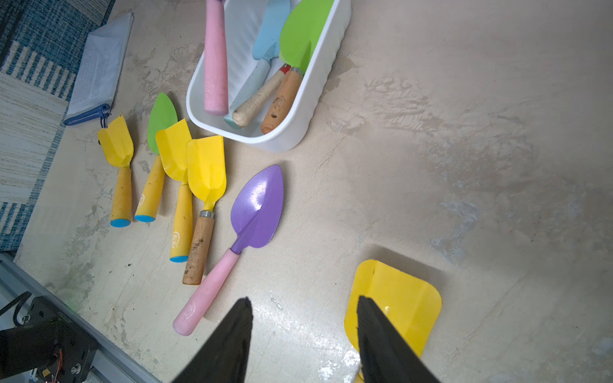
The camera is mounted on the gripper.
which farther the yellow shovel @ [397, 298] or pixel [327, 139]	pixel [327, 139]
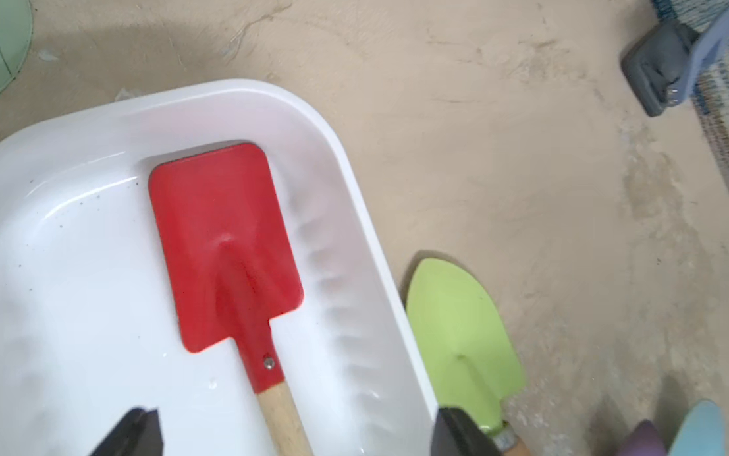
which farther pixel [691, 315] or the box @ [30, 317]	pixel [691, 315]
